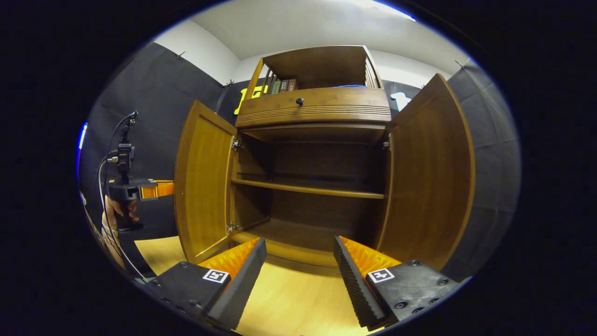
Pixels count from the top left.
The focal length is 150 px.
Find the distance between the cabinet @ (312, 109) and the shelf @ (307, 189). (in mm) 282 millimetres
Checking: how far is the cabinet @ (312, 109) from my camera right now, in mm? 435 millimetres
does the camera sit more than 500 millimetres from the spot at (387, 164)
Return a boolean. false
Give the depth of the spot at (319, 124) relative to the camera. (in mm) 438 millimetres
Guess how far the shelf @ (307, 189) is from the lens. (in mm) 445 millimetres
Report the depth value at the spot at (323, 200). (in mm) 775 millimetres
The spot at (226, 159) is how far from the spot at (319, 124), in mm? 346 millimetres
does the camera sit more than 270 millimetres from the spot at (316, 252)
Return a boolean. true
